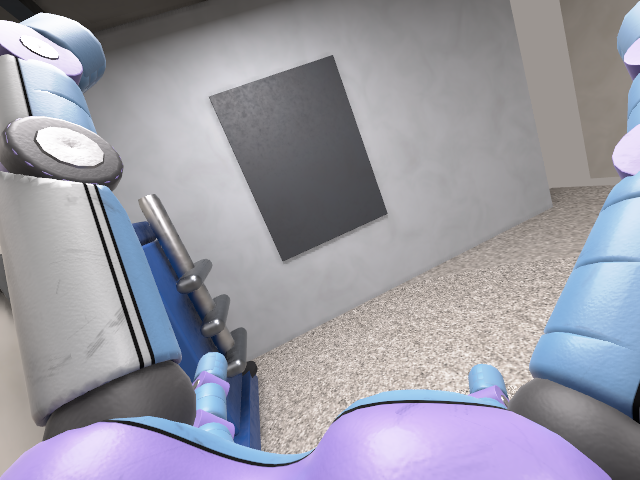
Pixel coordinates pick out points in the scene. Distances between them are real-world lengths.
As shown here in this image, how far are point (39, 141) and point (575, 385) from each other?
11.3cm

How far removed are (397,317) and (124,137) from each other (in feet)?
9.222

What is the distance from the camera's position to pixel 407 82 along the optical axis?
286.4cm

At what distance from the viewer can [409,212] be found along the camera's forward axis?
120.51 inches

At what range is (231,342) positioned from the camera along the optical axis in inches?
76.25

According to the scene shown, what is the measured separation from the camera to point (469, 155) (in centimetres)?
314.2

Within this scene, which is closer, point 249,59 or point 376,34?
point 249,59

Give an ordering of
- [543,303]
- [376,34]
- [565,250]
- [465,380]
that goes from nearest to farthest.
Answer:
[465,380] → [543,303] → [565,250] → [376,34]

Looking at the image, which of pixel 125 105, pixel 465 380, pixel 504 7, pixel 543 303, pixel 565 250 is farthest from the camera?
pixel 504 7

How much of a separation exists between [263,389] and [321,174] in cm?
197.9

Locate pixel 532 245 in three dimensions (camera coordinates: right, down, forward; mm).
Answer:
(2138, 55, 2852)

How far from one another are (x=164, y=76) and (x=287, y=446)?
9.585 ft

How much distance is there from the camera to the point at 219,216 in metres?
2.610

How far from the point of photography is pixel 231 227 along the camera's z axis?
2.648 metres

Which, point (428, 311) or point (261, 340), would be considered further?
point (261, 340)

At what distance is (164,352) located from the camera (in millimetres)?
55

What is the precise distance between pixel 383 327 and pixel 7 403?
7.872 feet

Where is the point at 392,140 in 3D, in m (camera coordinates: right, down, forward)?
(0.744, -1.021, 2.908)

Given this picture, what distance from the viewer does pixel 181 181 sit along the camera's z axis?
98.33 inches

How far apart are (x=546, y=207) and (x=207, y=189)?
391.9 centimetres

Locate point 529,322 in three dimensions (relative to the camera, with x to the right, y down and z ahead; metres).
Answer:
(1.429, 0.563, 1.933)

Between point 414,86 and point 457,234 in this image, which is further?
point 457,234

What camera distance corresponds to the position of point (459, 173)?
10.310 ft
